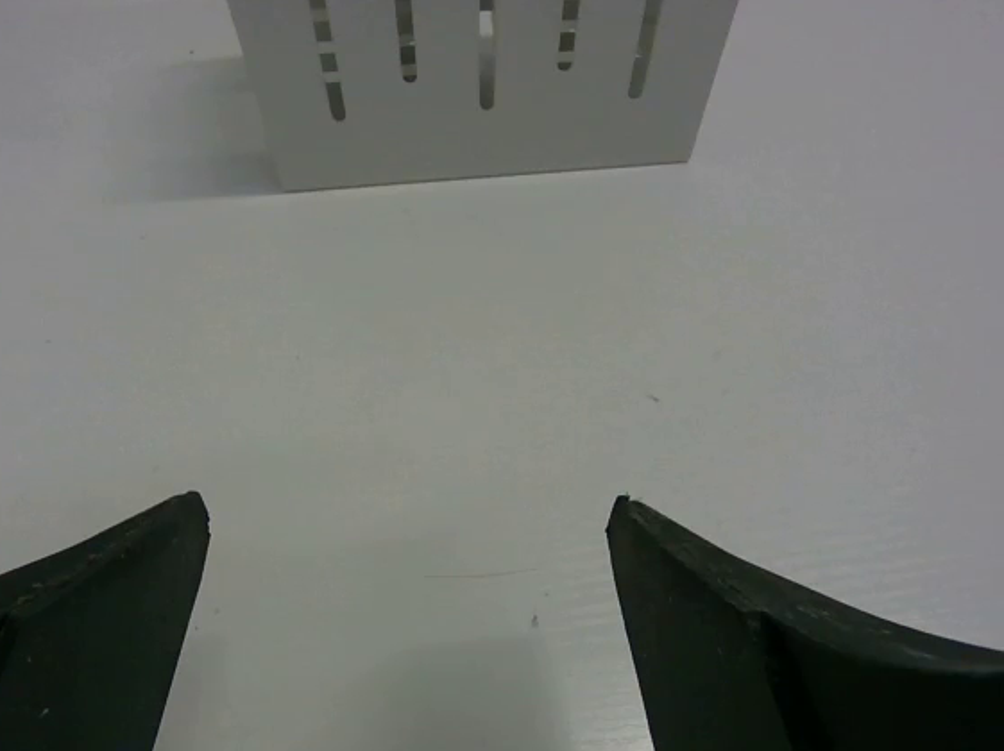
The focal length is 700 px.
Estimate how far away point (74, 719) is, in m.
0.10
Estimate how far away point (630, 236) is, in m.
0.30
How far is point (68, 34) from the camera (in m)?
0.41
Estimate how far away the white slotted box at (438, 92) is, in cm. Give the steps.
True span ≈ 18.6 cm
Edges: (256, 92), (707, 92)
Span in the image = 707 - 256 = 451 px
Distance = focal length * true span / span in the image = 700 * 18.6 / 451 = 28.9 cm
